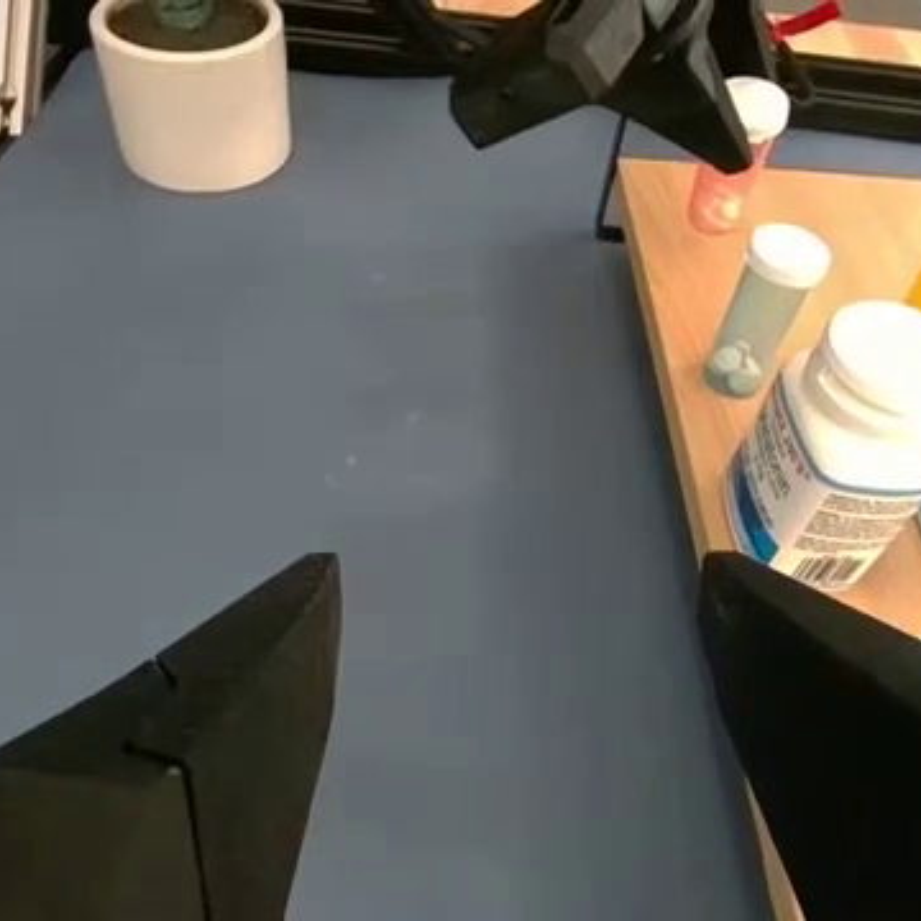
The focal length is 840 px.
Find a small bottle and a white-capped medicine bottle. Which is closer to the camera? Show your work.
Small bottle: pixel (789, 257), depth ≈ 27.3 cm
White-capped medicine bottle: pixel (840, 459), depth ≈ 22.0 cm
Compare the depths: 22.0 < 27.3
Closer: white-capped medicine bottle
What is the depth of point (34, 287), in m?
0.388
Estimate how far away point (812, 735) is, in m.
0.081
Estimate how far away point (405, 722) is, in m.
0.270
